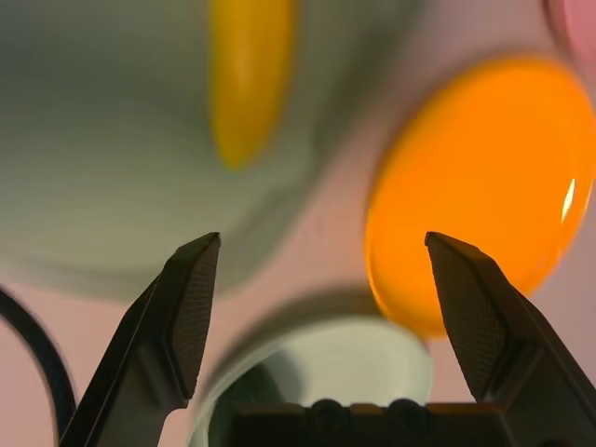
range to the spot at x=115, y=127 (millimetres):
176
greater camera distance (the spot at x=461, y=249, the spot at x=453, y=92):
spot at x=453, y=92
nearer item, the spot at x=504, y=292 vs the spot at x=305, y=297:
spot at x=504, y=292
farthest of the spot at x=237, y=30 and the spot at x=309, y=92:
spot at x=309, y=92
